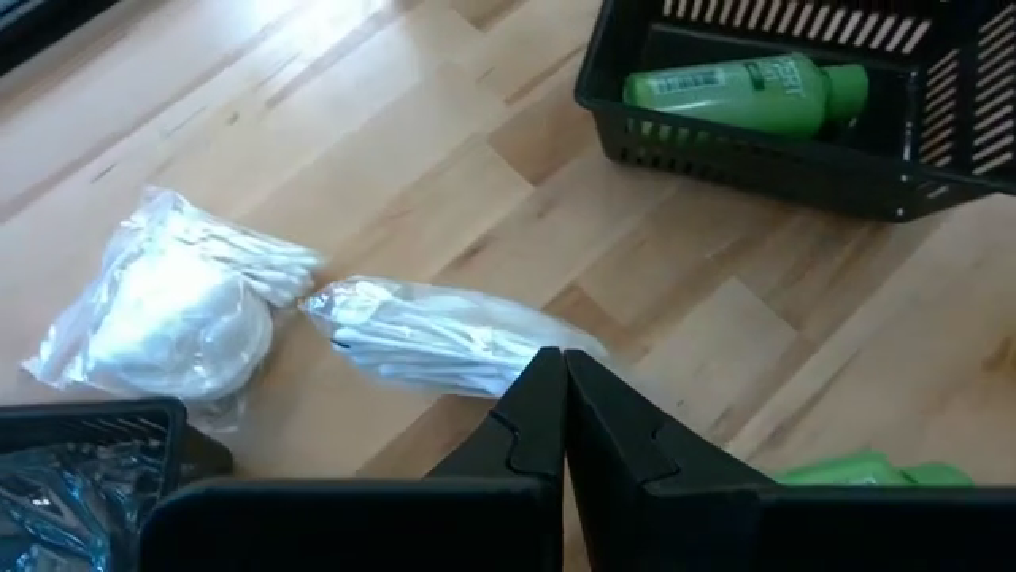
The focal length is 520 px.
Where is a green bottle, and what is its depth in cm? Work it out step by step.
Pixel: (778, 96)
Opposite edges: (638, 73), (864, 105)
Size in the image = sqrt((864 - 638)**2 + (105 - 73)**2) = 228 px
Actual size ~ 9.5 cm
Distance = focal length * actual size / size in the image = 520 * 9.5 / 228 = 21.7 cm
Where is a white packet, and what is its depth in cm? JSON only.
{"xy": [164, 328], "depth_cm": 20.4}
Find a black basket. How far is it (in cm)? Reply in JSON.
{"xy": [897, 34], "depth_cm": 22.8}
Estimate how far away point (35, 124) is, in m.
0.280
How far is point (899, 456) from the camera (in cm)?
18.6
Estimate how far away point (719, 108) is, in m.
0.212
